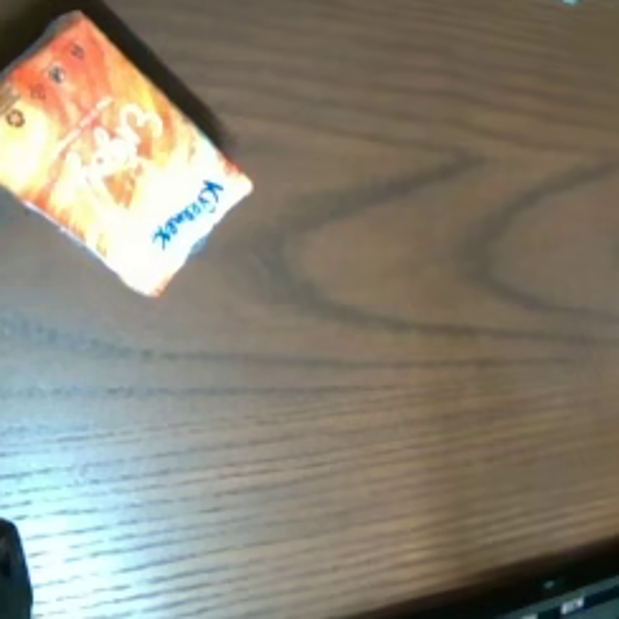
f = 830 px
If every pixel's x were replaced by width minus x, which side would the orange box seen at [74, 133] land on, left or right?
right

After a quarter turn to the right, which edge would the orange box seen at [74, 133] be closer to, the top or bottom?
top

